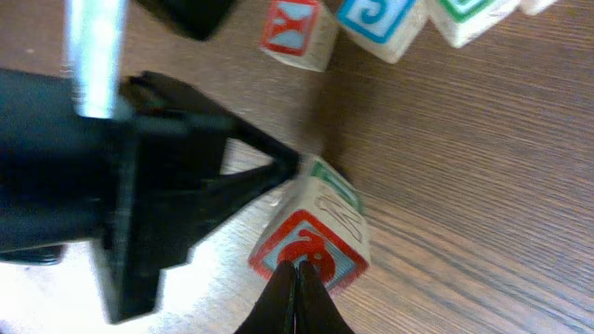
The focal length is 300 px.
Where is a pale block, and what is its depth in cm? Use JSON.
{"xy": [302, 24], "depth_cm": 16.0}
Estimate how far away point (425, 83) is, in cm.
16.2
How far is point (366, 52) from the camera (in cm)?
17.6
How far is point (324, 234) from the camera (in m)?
0.109
